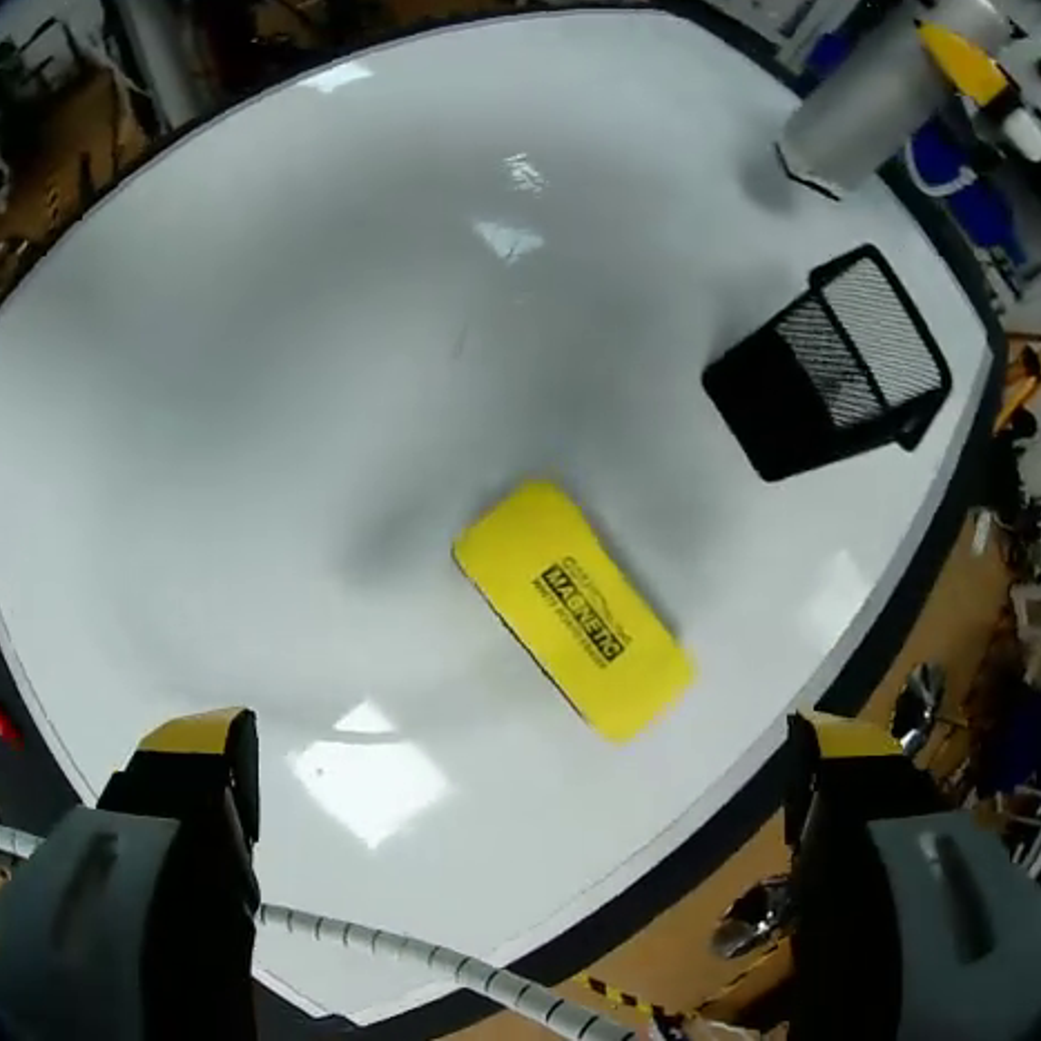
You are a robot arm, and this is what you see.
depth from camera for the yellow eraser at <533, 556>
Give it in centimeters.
I'd say 18.1cm.
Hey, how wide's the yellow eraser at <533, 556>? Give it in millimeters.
It's about 47mm across.
